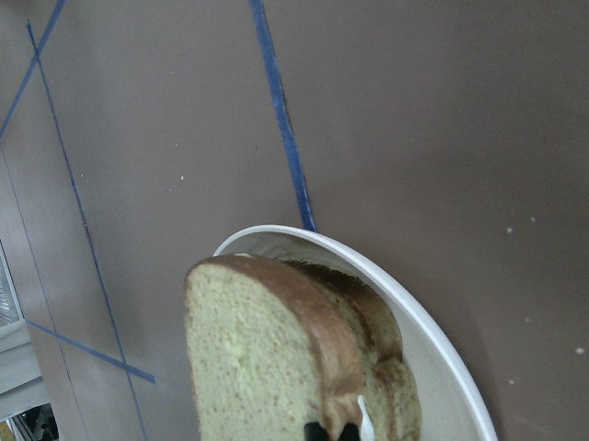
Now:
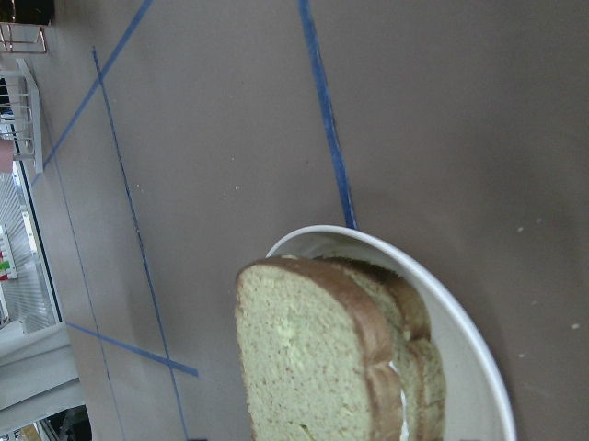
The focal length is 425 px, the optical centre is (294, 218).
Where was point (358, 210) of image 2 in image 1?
[315, 205]
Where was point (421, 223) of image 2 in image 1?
[388, 222]
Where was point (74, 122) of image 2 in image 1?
[15, 105]
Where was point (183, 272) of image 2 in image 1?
[134, 271]
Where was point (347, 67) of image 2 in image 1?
[298, 31]
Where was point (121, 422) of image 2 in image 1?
[85, 424]
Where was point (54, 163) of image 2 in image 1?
[1, 152]
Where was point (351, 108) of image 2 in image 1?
[304, 82]
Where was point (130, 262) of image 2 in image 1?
[81, 259]
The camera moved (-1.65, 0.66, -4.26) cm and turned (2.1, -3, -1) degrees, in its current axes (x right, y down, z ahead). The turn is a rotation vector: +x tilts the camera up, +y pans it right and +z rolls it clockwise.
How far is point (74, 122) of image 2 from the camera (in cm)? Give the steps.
Match in image 1: (15, 105)
Lens distortion: small
Corrected for the turn = (15, 105) rotated by (-2.1, 3, 1) degrees = (50, 120)
Parallax in x = 50 - 74 = -24 px
Pixels from centre = 50 - 294 = -244 px
Depth = (focal length · move right - pixels from centre · move ahead) / parallax = (425 · (-1.65) - (-244) · (-4.26)) / (-24) = (-701.25 - 1039.44) / (-24) = -1740.69 / (-24) = 72.5 cm
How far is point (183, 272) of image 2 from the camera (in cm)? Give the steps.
Match in image 1: (134, 271)
Lens distortion: small
Corrected for the turn = (134, 271) rotated by (-2.1, 3, 1) degrees = (157, 283)
Parallax in x = 157 - 183 = -26 px
Pixels from centre = 157 - 294 = -137 px
Depth = (focal length · move right - pixels from centre · move ahead) / parallax = (425 · (-1.65) - (-137) · (-4.26)) / (-26) = (-701.25 - 583.62) / (-26) = -1284.87 / (-26) = 49.4 cm
